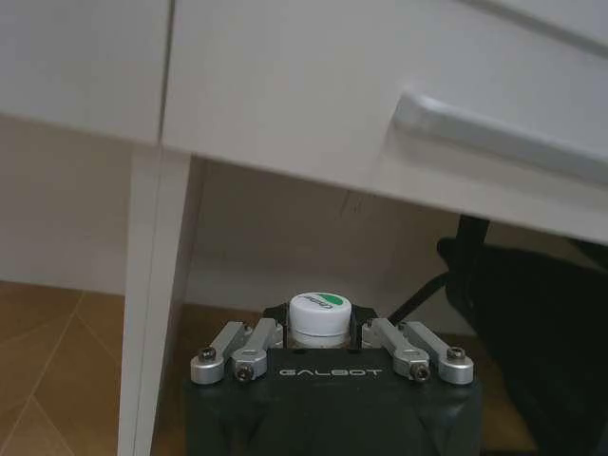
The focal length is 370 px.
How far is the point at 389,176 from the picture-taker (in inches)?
9.94

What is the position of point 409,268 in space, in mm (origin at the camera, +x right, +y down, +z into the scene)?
(260, 89, 873)

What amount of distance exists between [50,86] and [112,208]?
60.4 centimetres

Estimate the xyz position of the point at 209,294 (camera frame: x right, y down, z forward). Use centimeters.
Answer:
(-20.6, 14.5, 85.2)

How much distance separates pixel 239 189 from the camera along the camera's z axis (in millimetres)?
731

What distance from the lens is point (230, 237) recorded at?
0.780m

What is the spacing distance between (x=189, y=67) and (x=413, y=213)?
0.689 metres

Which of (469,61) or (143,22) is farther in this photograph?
(469,61)

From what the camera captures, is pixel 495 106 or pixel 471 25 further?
pixel 495 106

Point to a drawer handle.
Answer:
(494, 142)

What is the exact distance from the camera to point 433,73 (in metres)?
0.224

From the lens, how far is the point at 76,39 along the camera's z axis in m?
0.186

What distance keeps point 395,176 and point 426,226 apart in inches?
24.34

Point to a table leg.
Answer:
[157, 286]

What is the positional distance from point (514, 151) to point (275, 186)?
1.750 ft

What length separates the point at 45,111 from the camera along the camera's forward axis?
20.0 centimetres

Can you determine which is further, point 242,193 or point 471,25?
point 242,193

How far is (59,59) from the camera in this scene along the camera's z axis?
0.620 ft

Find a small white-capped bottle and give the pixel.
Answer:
[320, 311]

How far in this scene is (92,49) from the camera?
0.190 metres
